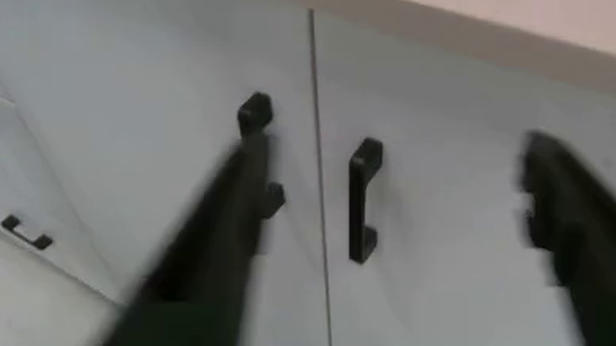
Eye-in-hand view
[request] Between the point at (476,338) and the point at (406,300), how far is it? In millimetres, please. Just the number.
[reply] 55
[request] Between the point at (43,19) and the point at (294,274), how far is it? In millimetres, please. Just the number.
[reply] 285
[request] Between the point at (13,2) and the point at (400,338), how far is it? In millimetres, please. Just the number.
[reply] 408
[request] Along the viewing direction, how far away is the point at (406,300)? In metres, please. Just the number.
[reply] 0.375
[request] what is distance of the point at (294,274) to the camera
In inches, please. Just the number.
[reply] 18.2
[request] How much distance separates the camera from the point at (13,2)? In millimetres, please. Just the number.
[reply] 423
